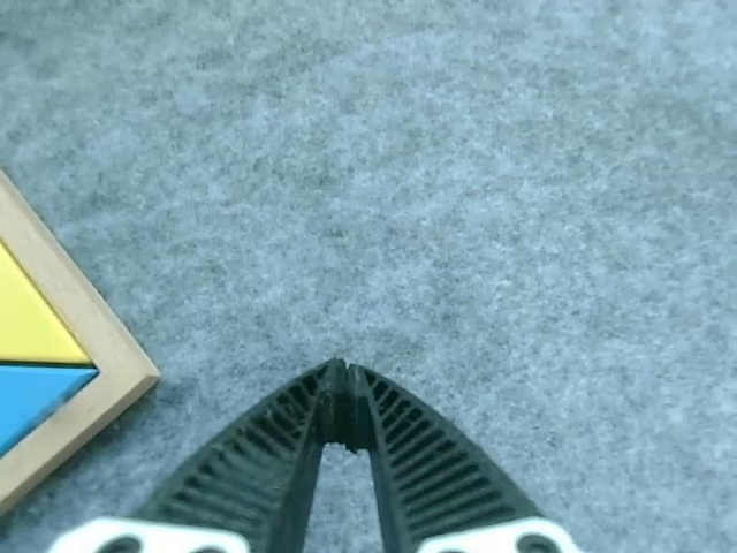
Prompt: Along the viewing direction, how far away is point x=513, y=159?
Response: Its depth is about 15.9 cm.

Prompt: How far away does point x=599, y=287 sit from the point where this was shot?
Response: Depth: 14.9 cm.

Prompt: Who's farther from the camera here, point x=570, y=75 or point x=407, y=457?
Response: My answer is point x=570, y=75.

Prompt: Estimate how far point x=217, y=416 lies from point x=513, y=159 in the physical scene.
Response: That's roughly 11.4 cm.

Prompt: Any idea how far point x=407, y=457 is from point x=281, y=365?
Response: Looks like 6.2 cm.

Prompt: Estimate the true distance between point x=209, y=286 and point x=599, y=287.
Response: Looks like 11.3 cm.

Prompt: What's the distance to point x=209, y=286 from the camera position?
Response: Point x=209, y=286 sits about 15.3 cm away.

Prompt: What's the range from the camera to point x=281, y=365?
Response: It's about 14.6 cm away.

